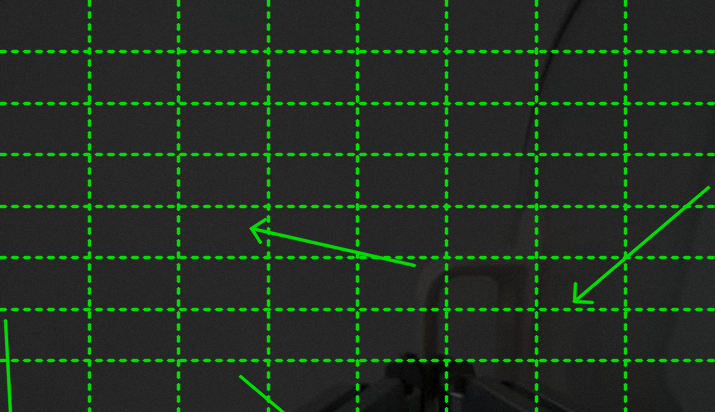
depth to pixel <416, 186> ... 22.4 in
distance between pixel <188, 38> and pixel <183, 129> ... 3.6 in
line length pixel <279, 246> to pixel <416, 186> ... 6.7 in
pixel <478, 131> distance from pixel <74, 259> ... 19.1 in
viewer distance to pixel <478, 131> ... 21.4 in
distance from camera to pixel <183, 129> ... 23.1 in
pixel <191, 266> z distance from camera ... 24.9 in
